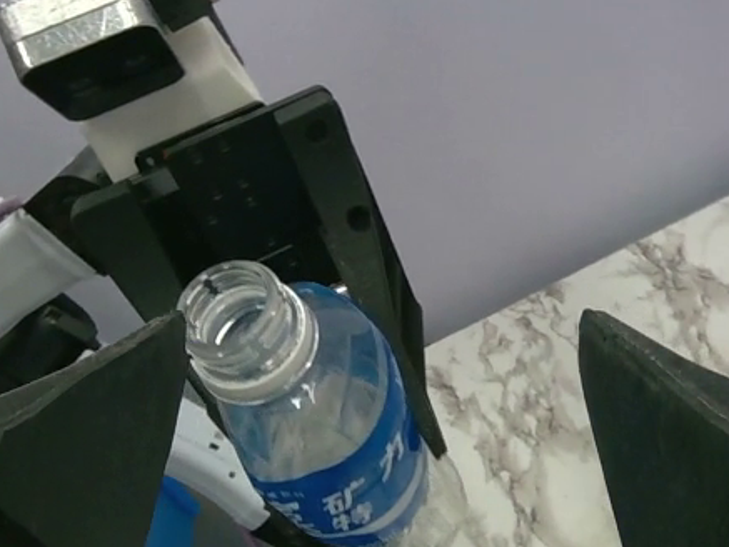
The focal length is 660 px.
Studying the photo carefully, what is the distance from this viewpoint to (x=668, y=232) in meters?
0.771

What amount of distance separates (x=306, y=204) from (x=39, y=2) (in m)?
0.104

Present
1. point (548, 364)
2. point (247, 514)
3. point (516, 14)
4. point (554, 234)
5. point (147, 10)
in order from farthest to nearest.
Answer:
point (554, 234) → point (548, 364) → point (516, 14) → point (247, 514) → point (147, 10)

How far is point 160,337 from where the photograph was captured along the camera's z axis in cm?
13.6

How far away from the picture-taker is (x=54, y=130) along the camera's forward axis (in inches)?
26.35

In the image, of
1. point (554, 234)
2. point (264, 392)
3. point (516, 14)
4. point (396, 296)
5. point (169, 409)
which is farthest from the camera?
point (554, 234)

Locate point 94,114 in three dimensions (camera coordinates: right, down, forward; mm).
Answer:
(-90, -53, 221)

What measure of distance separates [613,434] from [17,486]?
0.097 metres

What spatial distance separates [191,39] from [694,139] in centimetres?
72.4

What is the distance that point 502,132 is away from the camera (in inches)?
28.80

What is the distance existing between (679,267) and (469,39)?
0.349m

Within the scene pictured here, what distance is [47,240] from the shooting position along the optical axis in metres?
0.377

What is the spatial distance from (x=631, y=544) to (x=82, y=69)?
18.6 centimetres

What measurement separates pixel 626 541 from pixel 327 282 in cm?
16.3

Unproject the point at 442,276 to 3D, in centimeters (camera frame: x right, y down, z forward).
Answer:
(9.9, 0.3, 81.9)

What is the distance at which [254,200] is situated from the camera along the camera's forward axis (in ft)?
0.777

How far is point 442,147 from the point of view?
2.397 ft

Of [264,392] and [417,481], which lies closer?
[264,392]

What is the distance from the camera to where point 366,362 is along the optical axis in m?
0.184

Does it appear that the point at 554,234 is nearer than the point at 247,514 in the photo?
No

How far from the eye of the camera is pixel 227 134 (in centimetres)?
22.2

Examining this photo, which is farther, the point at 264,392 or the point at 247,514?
the point at 247,514

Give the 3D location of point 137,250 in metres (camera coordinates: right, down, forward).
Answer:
(-0.073, -0.008, 0.218)
